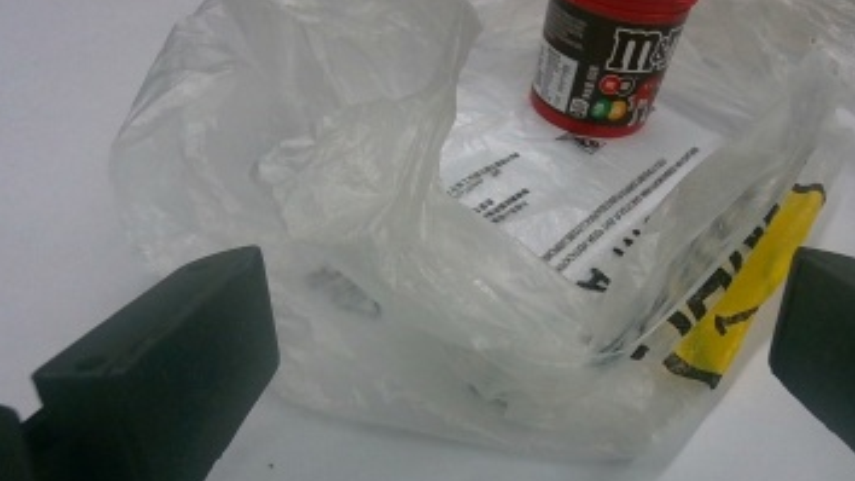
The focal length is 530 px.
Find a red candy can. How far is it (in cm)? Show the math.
Pixel: (609, 54)
Edges: (541, 46), (665, 69)
Size in the image = √((665 − 541)² + (69 − 46)²) = 126 px
Actual size ≈ 5.9 cm
Distance = focal length × actual size / size in the image = 530 × 5.9 / 126 = 24.8 cm
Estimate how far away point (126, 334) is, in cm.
6.2
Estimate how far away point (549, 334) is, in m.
0.131
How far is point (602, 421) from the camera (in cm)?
14.6
